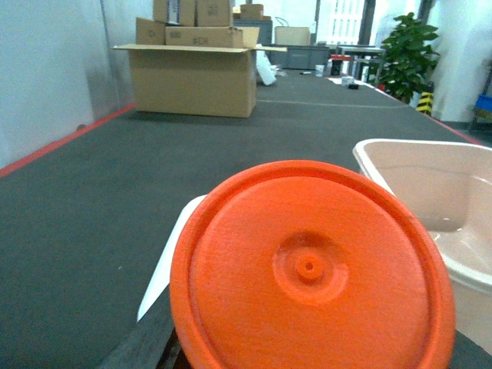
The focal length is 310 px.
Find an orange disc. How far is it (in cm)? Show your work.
Position in the image: (304, 268)
Edge pixels: (172, 264), (443, 264)
Span in the image = 443 - 172 = 271 px
Real span ≈ 5.6 cm
Distance = focal length * real span / span in the image = 310 * 5.6 / 271 = 6.4 cm
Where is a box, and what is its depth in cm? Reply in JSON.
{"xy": [214, 13], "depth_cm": 111.2}
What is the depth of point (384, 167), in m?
0.500
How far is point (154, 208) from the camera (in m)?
0.591
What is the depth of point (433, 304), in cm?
6.2
